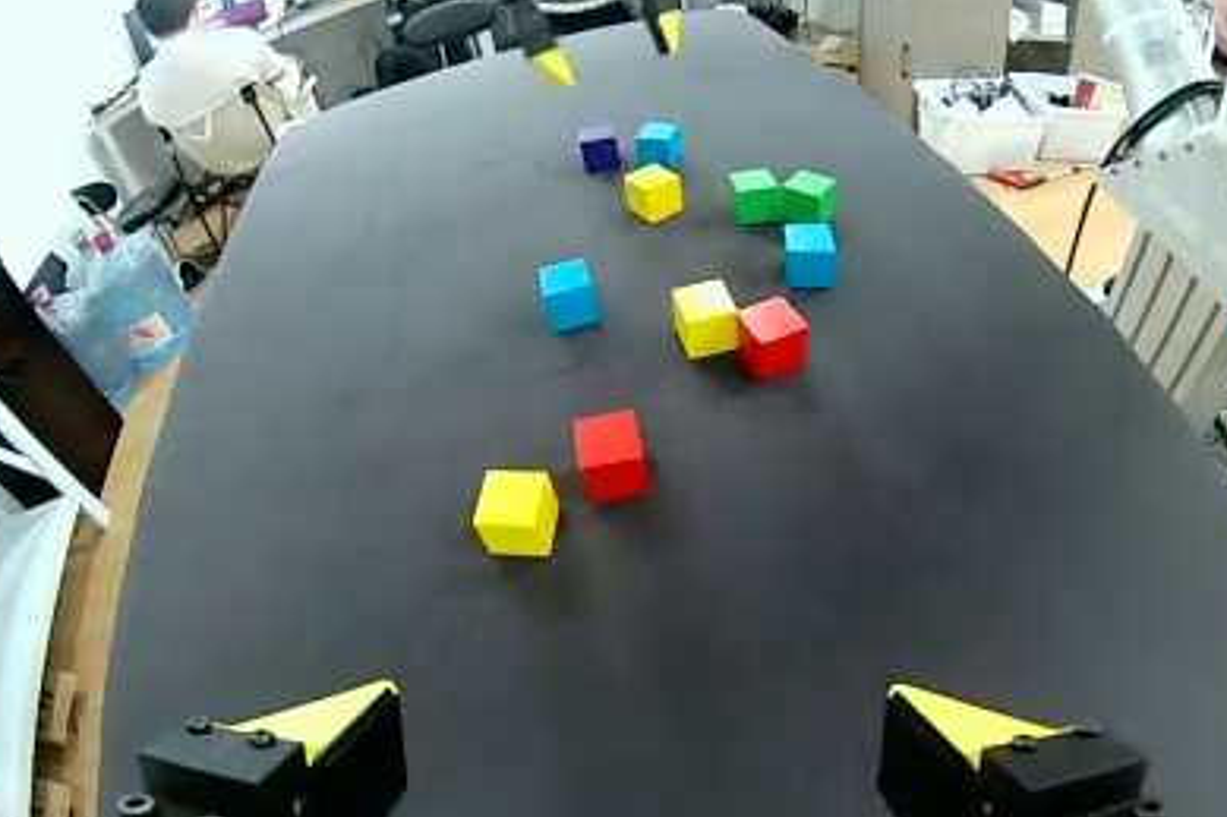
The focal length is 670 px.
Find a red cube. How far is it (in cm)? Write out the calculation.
Position in the image: (613, 455)
Edge pixels: (604, 414), (621, 500)
Apparent size = sqrt((621 - 604)**2 + (500 - 414)**2) = 88 px
Physical size ~ 4.3 cm
Depth = focal length * physical size / apparent size = 670 * 4.3 / 88 = 32.7 cm
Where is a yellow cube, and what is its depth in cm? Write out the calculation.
Position in the image: (522, 503)
Edge pixels: (474, 514), (556, 514)
Apparent size = 556 - 474 = 82 px
Physical size ~ 3.8 cm
Depth = focal length * physical size / apparent size = 670 * 3.8 / 82 = 31.0 cm
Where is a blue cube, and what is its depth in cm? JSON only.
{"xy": [569, 294], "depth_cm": 39.3}
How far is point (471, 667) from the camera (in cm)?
28.5
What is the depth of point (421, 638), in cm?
29.6
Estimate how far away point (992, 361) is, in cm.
35.5
